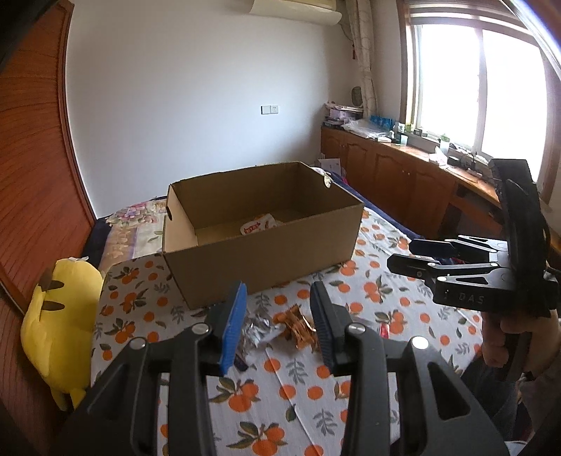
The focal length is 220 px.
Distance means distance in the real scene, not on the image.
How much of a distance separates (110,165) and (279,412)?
2.16 m

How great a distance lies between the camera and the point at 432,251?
0.20 meters

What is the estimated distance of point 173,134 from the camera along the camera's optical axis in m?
1.60

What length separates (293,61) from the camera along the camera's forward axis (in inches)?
63.11

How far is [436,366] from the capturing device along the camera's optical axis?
48mm

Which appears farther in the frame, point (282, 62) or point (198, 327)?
point (282, 62)

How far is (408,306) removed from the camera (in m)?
0.30

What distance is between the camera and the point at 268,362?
24.1cm

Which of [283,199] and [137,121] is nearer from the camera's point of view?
[283,199]

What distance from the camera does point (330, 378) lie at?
0.22 meters

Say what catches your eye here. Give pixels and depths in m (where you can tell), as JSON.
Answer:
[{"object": "yellow plush toy", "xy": [60, 333]}, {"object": "open cardboard box", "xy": [263, 260], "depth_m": 0.298}, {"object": "white-and-red packet", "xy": [258, 225]}, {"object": "golden wrapper", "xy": [296, 326], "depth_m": 0.267}, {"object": "orange-print bedspread", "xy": [316, 386], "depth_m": 0.211}, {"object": "silver wrapper", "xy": [259, 330], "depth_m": 0.265}]

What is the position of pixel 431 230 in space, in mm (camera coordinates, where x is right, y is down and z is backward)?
(1066, -16, -1230)

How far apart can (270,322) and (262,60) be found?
2.11m

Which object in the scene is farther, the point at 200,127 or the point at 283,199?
the point at 200,127

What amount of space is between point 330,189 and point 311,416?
377mm

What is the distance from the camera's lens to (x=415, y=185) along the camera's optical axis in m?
1.28

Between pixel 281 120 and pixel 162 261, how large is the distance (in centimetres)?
194.8

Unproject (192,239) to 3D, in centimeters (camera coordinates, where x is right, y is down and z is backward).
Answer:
(-17.5, 1.4, -41.3)
